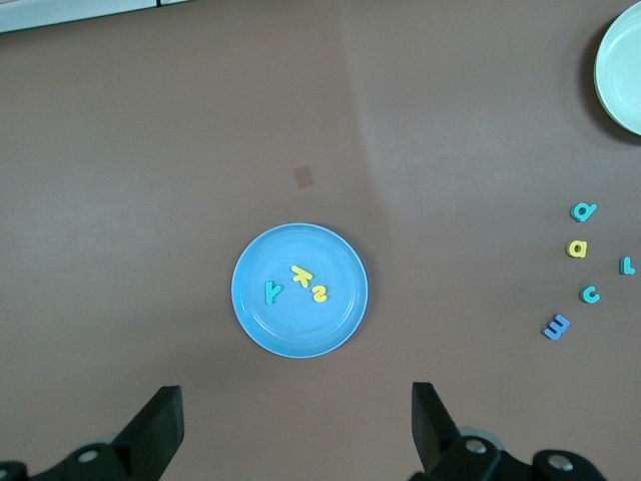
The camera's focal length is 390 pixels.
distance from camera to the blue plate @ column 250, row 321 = 577 millimetres
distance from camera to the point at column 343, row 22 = 565 millimetres
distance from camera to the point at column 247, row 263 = 571 millimetres
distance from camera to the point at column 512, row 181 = 573 millimetres
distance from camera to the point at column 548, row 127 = 568 millimetres
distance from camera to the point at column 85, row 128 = 581 millimetres
